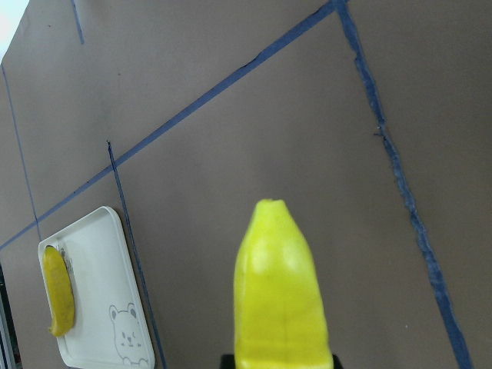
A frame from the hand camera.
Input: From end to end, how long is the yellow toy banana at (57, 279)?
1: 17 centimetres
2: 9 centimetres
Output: 1
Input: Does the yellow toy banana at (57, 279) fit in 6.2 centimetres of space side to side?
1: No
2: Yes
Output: 2
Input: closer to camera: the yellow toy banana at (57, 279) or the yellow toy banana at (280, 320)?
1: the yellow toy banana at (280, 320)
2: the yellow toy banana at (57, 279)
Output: 1
